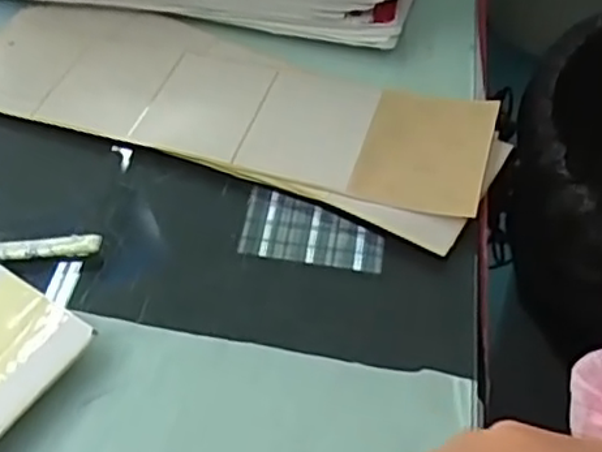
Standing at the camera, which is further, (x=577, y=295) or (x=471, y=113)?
(x=577, y=295)

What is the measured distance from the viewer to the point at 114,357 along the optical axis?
367mm

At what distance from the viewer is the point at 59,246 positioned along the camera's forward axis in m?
0.396

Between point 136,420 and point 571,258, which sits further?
point 571,258

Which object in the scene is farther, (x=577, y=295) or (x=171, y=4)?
(x=577, y=295)

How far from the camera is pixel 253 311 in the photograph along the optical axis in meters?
0.382

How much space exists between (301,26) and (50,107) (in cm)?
17.4

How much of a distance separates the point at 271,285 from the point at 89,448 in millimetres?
115

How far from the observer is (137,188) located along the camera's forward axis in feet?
1.412

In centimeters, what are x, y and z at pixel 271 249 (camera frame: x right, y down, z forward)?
(-1.6, 1.2, 40.2)

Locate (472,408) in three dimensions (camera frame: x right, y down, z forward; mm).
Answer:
(74, 79, 359)

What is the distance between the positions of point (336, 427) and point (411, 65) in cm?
25.9

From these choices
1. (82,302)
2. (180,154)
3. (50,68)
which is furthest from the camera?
(50,68)

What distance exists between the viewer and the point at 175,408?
1.142ft

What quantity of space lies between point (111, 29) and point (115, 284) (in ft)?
0.718

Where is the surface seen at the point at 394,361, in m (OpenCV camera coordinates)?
(0.042, 0.062, 0.371)

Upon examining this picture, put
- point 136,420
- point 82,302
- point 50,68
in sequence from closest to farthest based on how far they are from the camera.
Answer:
1. point 136,420
2. point 82,302
3. point 50,68

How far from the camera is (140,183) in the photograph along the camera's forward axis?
1.418ft

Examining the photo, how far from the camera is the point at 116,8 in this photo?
53.0cm

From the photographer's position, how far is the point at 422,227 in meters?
0.410

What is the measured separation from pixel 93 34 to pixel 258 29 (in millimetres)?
120

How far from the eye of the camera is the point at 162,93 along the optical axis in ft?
1.577

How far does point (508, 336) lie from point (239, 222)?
42.5 centimetres
